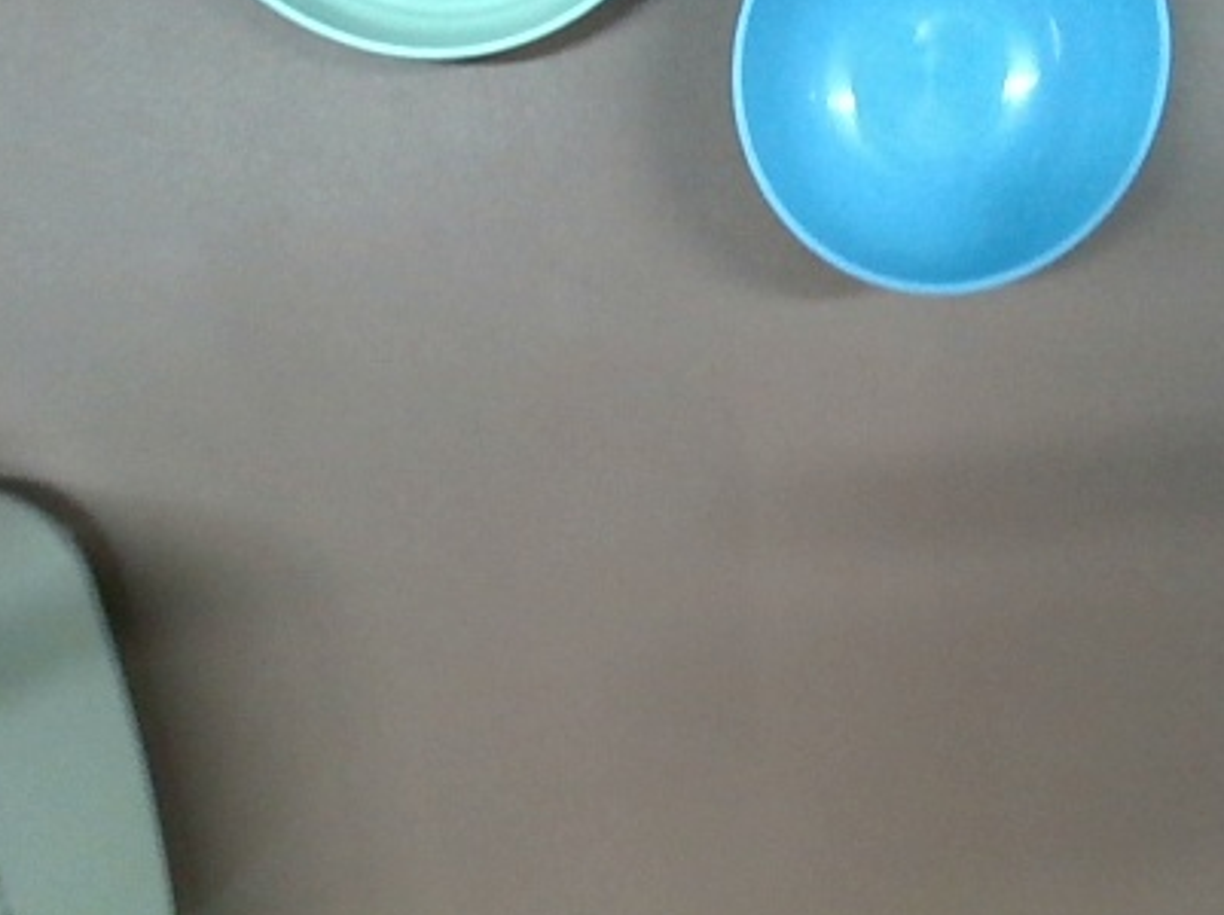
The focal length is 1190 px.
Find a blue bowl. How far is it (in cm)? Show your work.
Position in the image: (950, 56)
Edges: (734, 64), (1170, 64)
Size in the image = 1170 - 734 = 436 px
Physical size: about 13.7 cm
Depth = focal length * physical size / size in the image = 1190 * 13.7 / 436 = 37.4 cm
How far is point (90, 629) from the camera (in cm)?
47.6
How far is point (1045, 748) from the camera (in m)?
0.513
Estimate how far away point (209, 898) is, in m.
0.554
